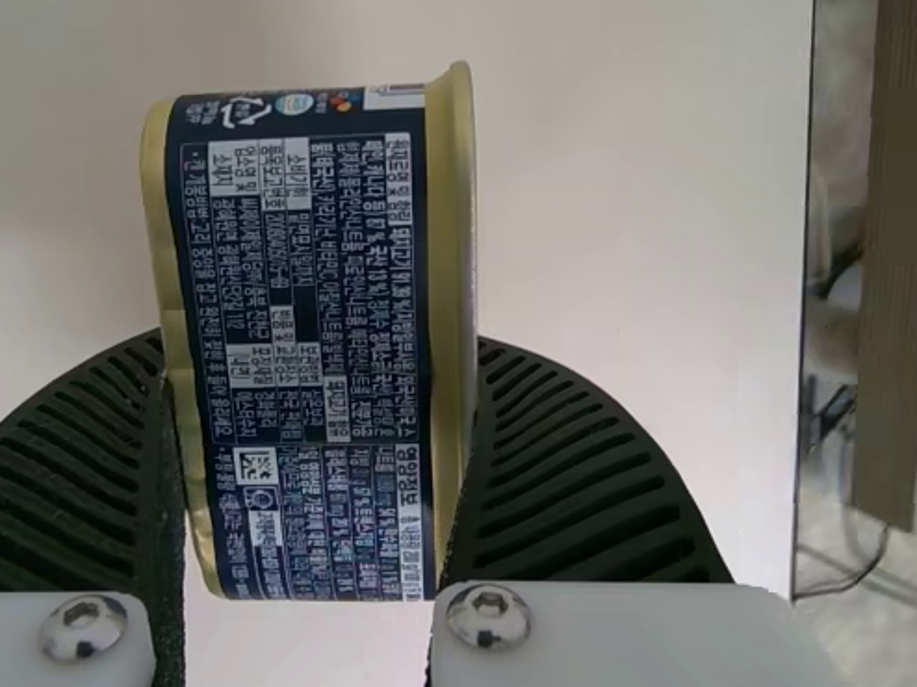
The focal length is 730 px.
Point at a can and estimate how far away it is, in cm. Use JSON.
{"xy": [310, 210], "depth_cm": 9.9}
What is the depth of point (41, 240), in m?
0.193
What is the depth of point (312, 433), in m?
0.108
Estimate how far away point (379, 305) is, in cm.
10.2
